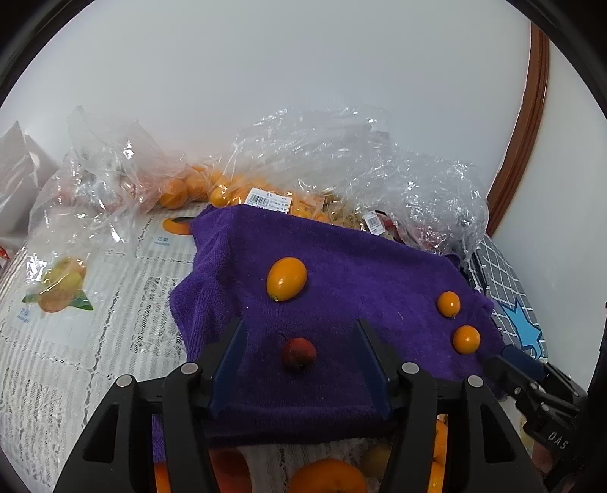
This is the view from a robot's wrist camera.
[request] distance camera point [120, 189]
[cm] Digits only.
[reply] 18.3
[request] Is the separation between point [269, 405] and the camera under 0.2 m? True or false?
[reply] True.
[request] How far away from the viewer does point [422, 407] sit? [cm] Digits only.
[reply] 5.2
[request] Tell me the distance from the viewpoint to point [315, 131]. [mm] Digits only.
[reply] 313
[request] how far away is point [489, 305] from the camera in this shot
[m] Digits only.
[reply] 0.243
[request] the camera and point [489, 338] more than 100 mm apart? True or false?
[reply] True.
